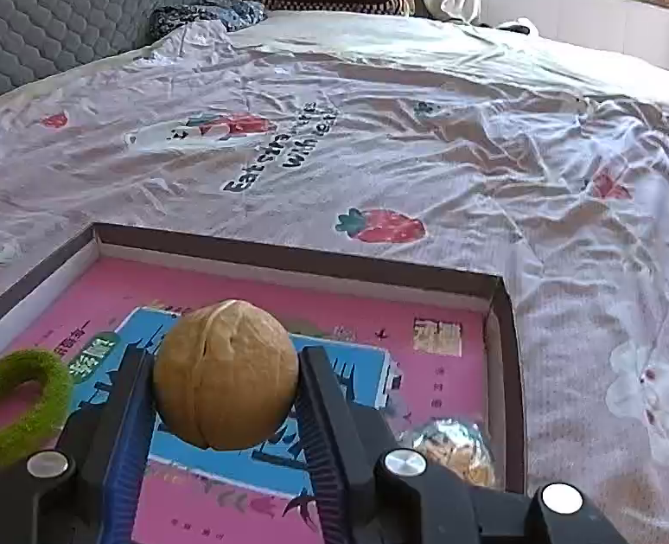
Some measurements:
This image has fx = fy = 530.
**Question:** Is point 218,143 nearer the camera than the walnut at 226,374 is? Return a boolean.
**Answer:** false

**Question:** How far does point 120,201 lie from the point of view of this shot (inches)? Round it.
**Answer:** 18 inches

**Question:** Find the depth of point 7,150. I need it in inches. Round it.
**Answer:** 21 inches

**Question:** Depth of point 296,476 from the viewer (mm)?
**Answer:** 236 millimeters

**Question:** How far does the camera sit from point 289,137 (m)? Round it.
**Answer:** 0.59 meters

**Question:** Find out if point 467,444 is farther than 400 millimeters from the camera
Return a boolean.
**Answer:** false

